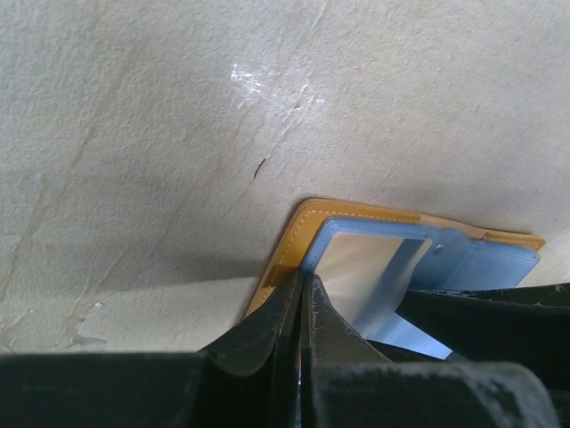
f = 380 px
**Question:** What distance separates the spot at pixel x=526, y=48 from the camera, in centimetres?
**Answer:** The estimated depth of the spot at pixel x=526, y=48 from the camera is 11.8 cm.

**Question:** Along the viewing direction, how far away is the spot at pixel x=338, y=216, in centimetres?
**Answer:** The camera sees the spot at pixel x=338, y=216 at a depth of 13.7 cm.

**Question:** Guess how far the spot at pixel x=326, y=48 is from the lens. (Unit: centimetres)
**Answer:** In camera coordinates, the spot at pixel x=326, y=48 has a depth of 9.9 cm.

**Question:** Distance, the spot at pixel x=526, y=48 to the spot at pixel x=449, y=45, in centimetres?
**Answer:** The straight-line distance between the spot at pixel x=526, y=48 and the spot at pixel x=449, y=45 is 3.2 cm.

**Question:** How far into the scene is the spot at pixel x=449, y=45, counting from the camera, in centimetres?
**Answer:** The spot at pixel x=449, y=45 has a depth from the camera of 11.0 cm.

